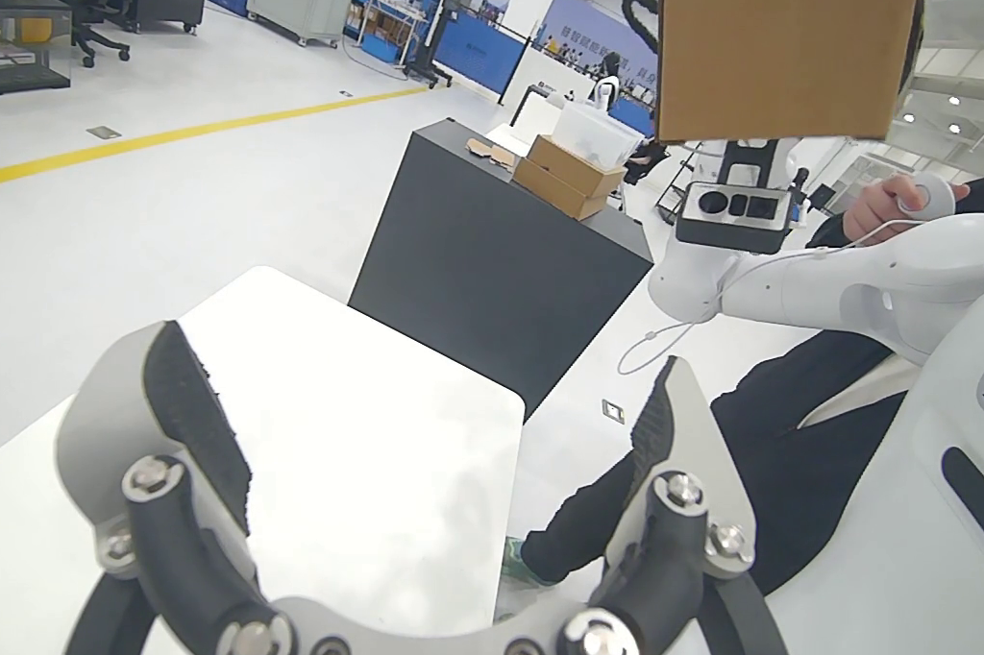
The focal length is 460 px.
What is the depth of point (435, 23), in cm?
581.8
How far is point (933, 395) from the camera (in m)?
0.28
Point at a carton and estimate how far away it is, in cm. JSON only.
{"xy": [795, 11], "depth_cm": 14.3}
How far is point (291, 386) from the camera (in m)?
0.71
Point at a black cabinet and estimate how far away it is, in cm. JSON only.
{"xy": [495, 249], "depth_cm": 127.5}
